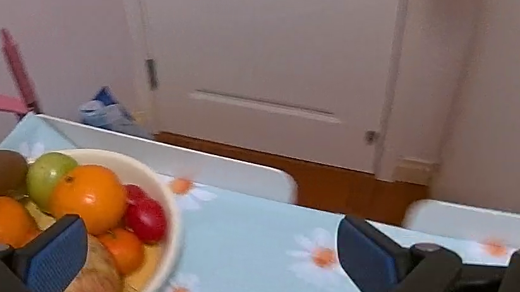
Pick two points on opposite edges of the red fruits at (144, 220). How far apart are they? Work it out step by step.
True size ≈ 3.0 cm
Edges: (133, 233), (159, 204)
Size in pixels = √((159 − 133)² + (233 − 204)²) = 39 px
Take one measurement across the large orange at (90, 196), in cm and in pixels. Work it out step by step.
True size ≈ 5.6 cm
Edges: (58, 181), (124, 212)
Size in pixels = √((124 − 58)² + (212 − 181)²) = 73 px
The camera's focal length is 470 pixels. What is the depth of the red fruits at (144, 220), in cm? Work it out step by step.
Depth = focal length × true size ÷ size in pixels = 470 × 3.0 ÷ 39 = 36.2 cm
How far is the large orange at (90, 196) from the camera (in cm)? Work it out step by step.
Depth = focal length × true size ÷ size in pixels = 470 × 5.6 ÷ 73 = 36.1 cm
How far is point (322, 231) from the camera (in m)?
0.373
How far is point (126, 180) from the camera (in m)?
0.411
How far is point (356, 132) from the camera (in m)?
1.384
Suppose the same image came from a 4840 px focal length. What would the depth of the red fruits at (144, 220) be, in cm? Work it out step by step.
Depth = focal length × true size ÷ size in pixels = 4840 × 3.0 ÷ 39 = 372.3 cm
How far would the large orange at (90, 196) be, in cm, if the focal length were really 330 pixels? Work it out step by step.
Depth = focal length × true size ÷ size in pixels = 330 × 5.6 ÷ 73 = 25.3 cm
